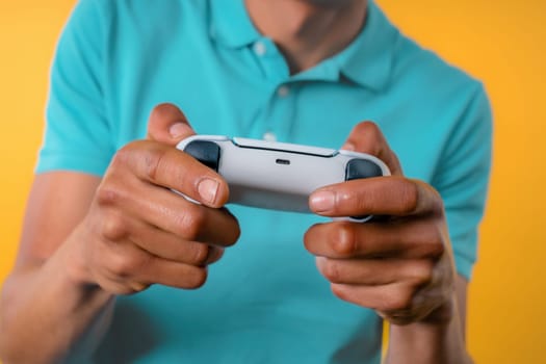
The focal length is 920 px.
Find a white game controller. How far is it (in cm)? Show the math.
Pixel: (279, 169)
Opposite edges: (177, 148), (387, 175)
Size in pixels = √((387 − 177)² + (175 − 148)²) = 212 px
Real size ≈ 15.3 cm
Distance from the camera = focal length × real size ÷ size in pixels = 920 × 15.3 ÷ 212 = 66.4 cm
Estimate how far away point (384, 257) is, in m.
0.684
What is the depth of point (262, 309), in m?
0.934
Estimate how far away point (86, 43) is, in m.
0.918
